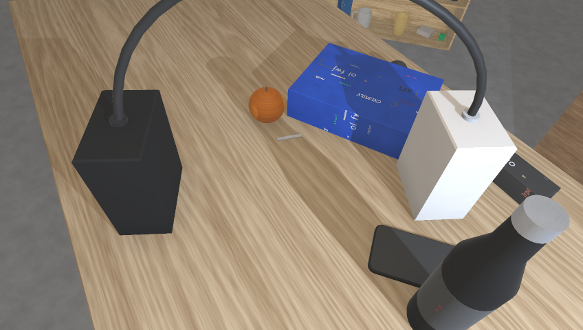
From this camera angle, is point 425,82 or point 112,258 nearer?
point 112,258

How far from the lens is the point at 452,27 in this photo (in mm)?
340

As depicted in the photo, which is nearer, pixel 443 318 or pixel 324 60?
pixel 443 318

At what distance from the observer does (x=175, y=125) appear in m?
0.613

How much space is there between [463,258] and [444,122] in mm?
175

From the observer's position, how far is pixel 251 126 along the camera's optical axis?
61.9cm

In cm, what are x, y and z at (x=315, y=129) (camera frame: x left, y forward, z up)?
(-4.2, 62.2, 6.2)

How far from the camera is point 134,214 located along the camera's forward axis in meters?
0.439

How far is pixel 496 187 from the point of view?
1.827 feet

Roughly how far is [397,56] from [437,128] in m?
0.396

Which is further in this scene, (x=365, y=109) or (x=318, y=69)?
(x=318, y=69)

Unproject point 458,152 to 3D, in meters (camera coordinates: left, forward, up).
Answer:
(-0.187, 0.399, 0.013)

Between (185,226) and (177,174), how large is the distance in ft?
0.254

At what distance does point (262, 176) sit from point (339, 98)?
179 millimetres

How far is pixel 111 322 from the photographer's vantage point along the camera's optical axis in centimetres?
40.6

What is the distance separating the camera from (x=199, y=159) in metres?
0.567

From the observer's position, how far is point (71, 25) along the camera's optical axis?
2.625 feet
